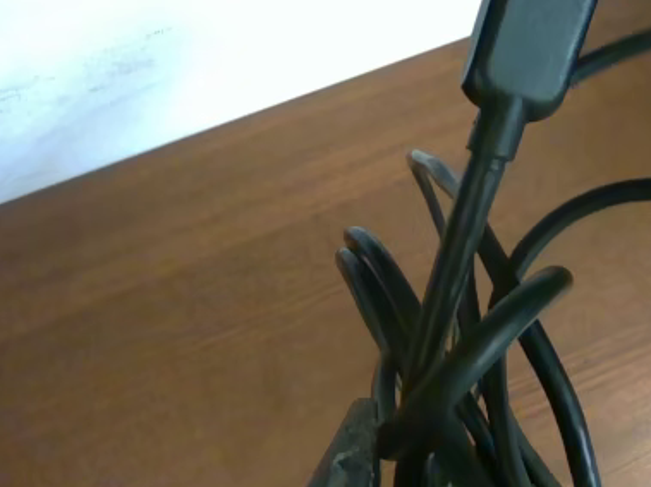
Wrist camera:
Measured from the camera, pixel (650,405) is 0.469 metres away.
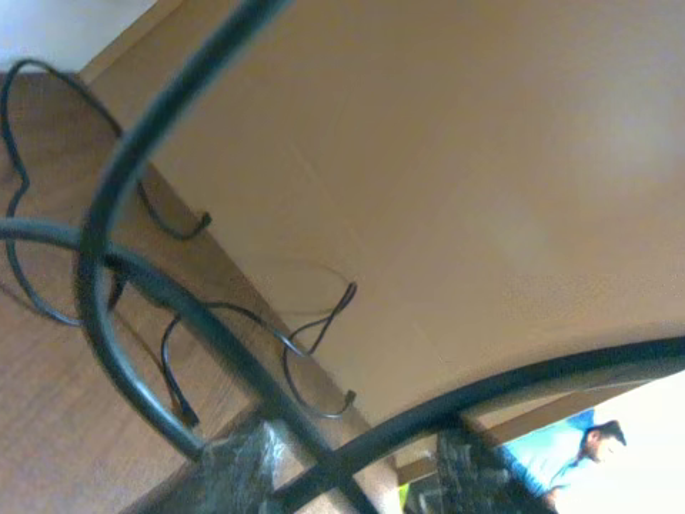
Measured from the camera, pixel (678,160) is 0.608 metres away.
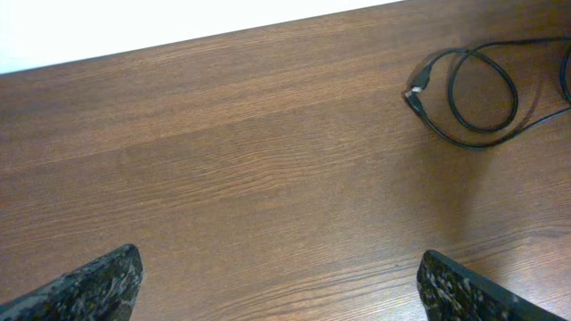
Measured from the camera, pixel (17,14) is 0.333 metres away.
